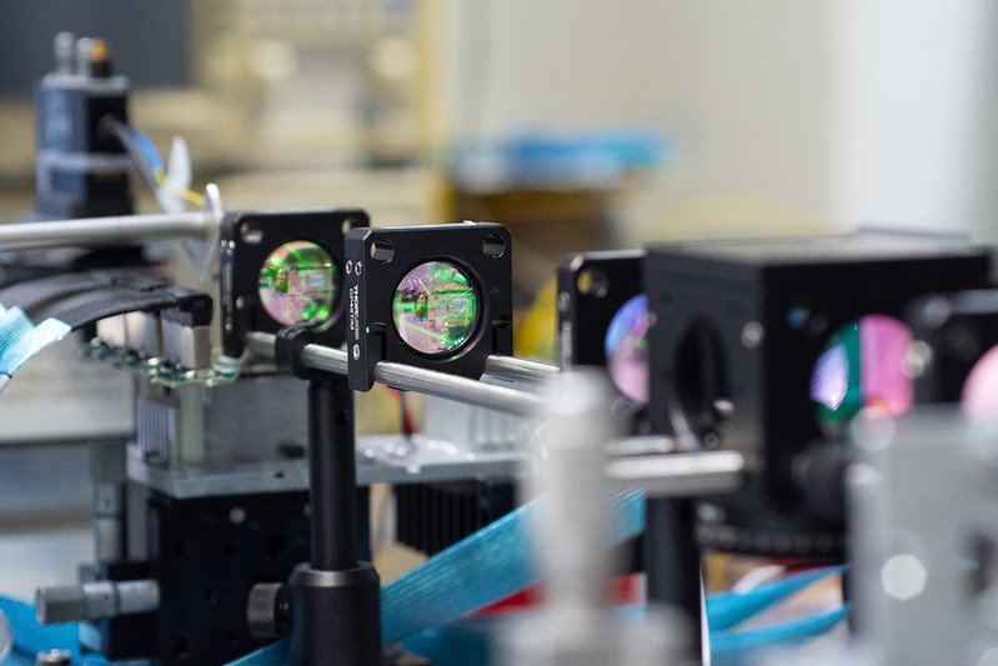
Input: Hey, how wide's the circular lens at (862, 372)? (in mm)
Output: I'd put it at 23 mm.
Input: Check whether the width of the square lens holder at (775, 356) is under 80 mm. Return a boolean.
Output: True
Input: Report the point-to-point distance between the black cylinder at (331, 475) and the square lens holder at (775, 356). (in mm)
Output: My estimate is 188 mm.
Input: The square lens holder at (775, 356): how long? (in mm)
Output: It's 71 mm long.
